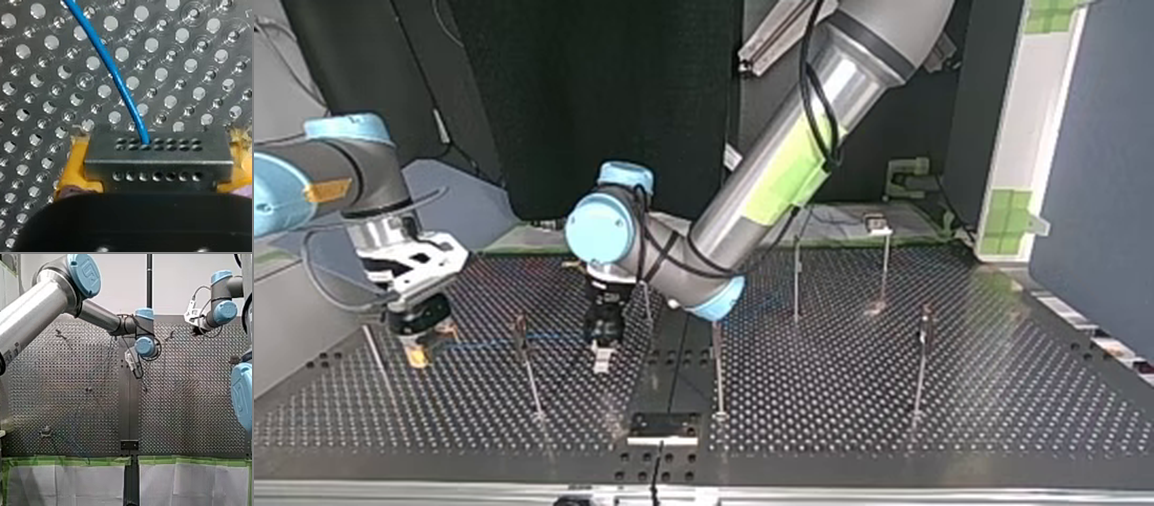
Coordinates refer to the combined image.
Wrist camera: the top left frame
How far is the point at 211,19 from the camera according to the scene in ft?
0.798

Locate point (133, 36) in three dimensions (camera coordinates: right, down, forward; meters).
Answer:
(0.005, -0.056, 0.254)

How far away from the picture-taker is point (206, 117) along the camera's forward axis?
0.890ft

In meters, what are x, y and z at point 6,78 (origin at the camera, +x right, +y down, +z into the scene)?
(-0.079, -0.032, 0.275)

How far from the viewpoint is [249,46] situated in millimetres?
247

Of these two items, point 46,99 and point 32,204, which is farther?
point 32,204

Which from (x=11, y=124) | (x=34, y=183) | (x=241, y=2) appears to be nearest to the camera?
(x=241, y=2)

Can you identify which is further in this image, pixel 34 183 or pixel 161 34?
pixel 34 183

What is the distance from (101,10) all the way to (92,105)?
0.209ft

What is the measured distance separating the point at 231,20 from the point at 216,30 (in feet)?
0.034

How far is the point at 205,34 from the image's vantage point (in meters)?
0.247

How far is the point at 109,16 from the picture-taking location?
24.9 cm

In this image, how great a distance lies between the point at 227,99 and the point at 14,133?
0.152 meters

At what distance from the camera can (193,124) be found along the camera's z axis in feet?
0.904

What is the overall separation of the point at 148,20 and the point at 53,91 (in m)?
0.081

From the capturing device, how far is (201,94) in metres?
0.264

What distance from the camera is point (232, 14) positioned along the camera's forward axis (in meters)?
0.241
